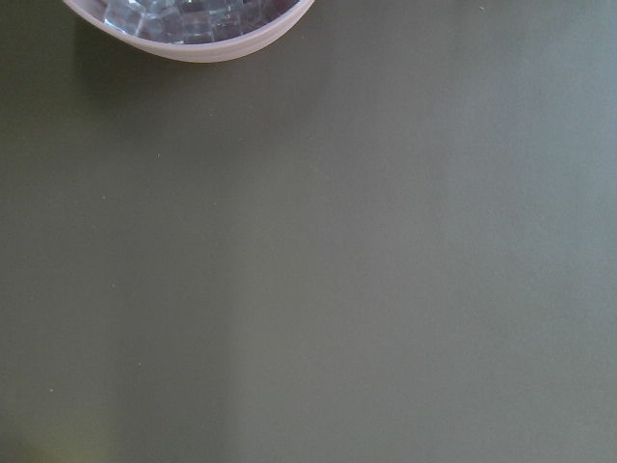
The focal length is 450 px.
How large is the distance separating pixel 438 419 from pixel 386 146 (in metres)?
0.22

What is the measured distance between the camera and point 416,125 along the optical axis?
355 mm

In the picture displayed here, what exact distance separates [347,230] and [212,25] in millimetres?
176

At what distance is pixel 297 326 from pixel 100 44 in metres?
0.27

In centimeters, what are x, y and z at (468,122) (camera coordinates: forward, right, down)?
(35.6, 12.6, -8.5)

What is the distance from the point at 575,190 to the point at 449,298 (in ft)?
0.44

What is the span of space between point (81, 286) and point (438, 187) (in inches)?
11.45

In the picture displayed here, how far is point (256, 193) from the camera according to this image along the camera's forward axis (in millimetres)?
351

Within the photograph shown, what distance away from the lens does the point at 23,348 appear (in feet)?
1.13

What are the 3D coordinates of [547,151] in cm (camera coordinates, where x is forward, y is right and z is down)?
(35.8, 19.1, -6.3)

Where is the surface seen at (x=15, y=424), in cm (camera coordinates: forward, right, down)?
(34.6, -22.9, 15.2)

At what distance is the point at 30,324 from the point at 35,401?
6.0cm

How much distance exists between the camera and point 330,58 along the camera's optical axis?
1.156ft

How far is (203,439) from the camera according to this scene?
35.0 cm

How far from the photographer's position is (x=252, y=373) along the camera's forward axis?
35.1 centimetres

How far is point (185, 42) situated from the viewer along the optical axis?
0.974 ft

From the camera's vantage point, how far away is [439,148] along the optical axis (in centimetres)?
35.5

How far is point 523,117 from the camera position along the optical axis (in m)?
0.36
